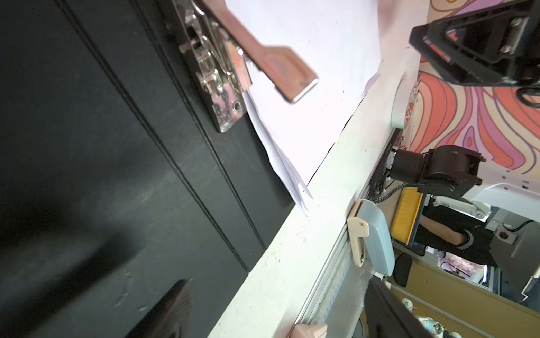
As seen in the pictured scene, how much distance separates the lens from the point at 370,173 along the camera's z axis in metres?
0.42

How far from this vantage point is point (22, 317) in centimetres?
7.7

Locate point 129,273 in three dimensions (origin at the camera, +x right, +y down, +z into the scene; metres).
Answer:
(-0.060, 0.042, 0.102)

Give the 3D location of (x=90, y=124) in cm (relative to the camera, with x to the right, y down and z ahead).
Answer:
(-6.0, -1.4, 7.8)

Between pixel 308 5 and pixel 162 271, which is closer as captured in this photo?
pixel 162 271

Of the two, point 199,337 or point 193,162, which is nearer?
point 193,162

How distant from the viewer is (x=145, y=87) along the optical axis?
3.48 inches

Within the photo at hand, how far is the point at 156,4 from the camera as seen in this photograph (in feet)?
0.28

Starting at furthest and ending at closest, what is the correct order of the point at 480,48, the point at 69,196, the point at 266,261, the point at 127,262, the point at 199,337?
1. the point at 480,48
2. the point at 266,261
3. the point at 199,337
4. the point at 127,262
5. the point at 69,196

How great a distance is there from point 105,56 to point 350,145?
0.27 meters

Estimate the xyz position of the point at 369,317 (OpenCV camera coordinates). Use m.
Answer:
(0.040, 0.055, 0.093)

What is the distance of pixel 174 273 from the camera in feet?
0.40

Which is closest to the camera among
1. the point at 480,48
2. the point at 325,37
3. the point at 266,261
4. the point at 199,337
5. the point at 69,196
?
the point at 69,196

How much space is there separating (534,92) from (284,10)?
0.896 feet

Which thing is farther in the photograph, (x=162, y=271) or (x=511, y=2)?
(x=511, y=2)

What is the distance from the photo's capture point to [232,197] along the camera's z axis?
0.464 ft

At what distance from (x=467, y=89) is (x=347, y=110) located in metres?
0.57

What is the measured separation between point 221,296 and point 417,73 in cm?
70.0

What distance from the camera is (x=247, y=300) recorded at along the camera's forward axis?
18.8cm

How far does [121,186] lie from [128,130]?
2.0cm

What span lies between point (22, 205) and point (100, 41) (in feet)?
0.17

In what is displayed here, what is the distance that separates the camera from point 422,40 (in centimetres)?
24.4

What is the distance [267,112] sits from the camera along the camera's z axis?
0.15 metres
